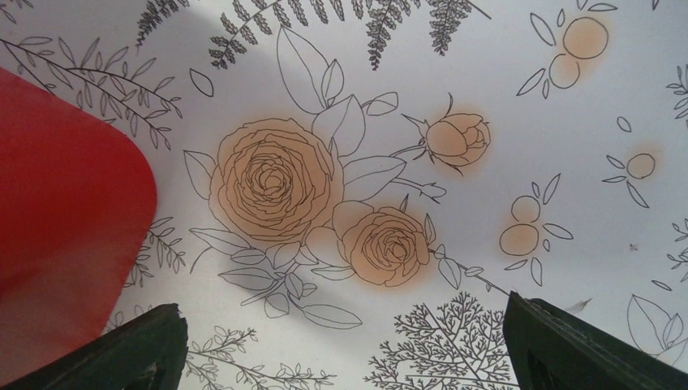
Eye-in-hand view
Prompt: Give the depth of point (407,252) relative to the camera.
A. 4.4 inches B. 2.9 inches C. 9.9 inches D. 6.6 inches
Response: A

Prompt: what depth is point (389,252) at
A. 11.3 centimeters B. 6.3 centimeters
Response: A

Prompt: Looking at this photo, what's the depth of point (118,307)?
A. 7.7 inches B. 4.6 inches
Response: B

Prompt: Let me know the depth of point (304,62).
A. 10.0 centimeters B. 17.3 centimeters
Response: A

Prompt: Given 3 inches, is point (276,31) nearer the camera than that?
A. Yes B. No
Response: B

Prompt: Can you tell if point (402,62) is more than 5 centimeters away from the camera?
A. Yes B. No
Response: A

